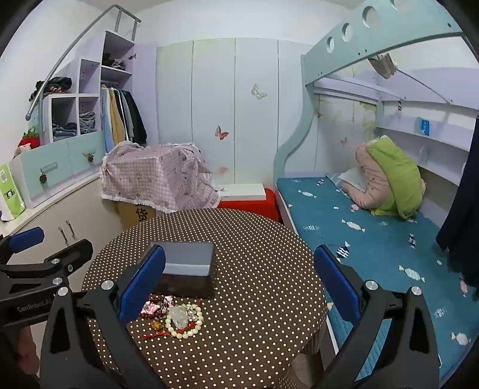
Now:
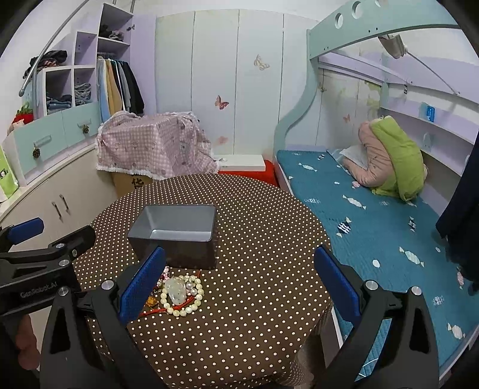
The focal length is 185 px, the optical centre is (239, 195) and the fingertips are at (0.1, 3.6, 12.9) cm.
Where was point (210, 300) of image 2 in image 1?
[209, 325]
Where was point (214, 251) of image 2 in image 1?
[213, 282]
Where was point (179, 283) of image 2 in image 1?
[182, 311]
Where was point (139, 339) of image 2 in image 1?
[146, 356]
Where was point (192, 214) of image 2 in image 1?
[193, 248]
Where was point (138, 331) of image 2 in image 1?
[145, 350]
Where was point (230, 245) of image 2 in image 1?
[227, 277]
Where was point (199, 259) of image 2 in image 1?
[199, 290]
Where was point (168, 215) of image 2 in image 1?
[172, 248]
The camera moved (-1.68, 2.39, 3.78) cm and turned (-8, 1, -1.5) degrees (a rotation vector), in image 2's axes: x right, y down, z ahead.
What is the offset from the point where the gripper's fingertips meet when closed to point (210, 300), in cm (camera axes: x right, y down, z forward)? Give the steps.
In image 1: (209, 325)
Lens distortion: too large to triangulate
Depth ≈ 23.9 cm
Right of the camera ≈ -4.2 cm
Down from the camera ≈ 15.4 cm
From the fingertips = (right, down, depth) - fingertips = (-4.2, 15.4, 23.9) - (0.1, 3.6, 12.9) = (-4.3, 11.8, 11.0) cm
Is that point where the fingertips would close? no
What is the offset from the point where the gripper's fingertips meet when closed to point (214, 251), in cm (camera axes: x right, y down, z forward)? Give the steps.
In image 1: (213, 282)
Lens distortion: small
Corrected for the turn = (213, 282) rotated by (8, -1, 1.5) degrees = (209, 252)
Parallax in x = 209 - 214 = -5 px, too small to triangulate
Depth ≈ 28.4 cm
Right of the camera ≈ -3.9 cm
Down from the camera ≈ 8.9 cm
From the fingertips = (right, down, depth) - fingertips = (-3.9, 8.9, 28.4) - (0.1, 3.6, 12.9) = (-4.0, 5.3, 15.5) cm
Is that point where the fingertips would close? no
